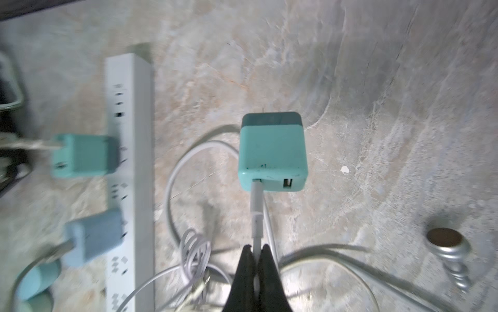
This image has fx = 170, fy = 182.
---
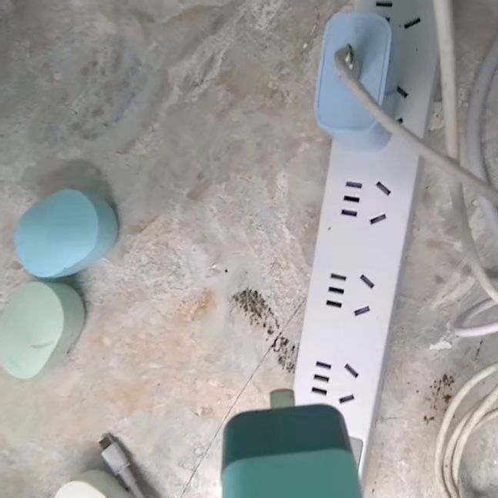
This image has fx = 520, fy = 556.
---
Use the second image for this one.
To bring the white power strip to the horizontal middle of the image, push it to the left.
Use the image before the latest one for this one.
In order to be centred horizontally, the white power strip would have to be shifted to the right.
